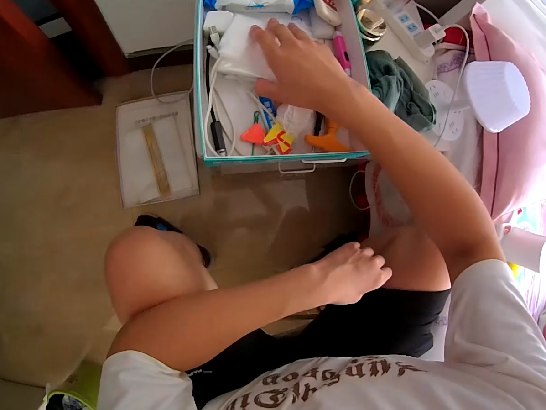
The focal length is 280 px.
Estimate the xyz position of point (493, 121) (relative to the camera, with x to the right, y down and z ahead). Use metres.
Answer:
(0.328, -0.132, 0.309)

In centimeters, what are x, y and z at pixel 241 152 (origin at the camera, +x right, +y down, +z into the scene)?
(-4.3, -7.2, 38.2)

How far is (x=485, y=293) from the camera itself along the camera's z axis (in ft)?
0.729

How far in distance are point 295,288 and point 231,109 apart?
260 millimetres

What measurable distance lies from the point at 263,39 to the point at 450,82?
0.424 m

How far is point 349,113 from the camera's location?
28.5cm

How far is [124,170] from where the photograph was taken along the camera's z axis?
2.540 ft

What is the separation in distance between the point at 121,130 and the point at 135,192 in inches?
8.36

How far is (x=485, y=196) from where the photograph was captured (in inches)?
17.59

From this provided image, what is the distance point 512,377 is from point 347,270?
0.840 ft

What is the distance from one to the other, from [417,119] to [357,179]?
1.414 ft

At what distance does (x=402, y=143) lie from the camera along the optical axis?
277mm

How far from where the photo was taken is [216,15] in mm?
349

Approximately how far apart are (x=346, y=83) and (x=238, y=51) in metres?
0.164

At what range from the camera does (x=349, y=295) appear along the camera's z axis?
360mm

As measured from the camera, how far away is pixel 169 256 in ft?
1.055

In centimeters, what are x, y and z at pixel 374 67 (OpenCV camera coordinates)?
(16.2, -22.4, 39.2)

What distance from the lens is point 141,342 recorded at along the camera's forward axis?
0.266m
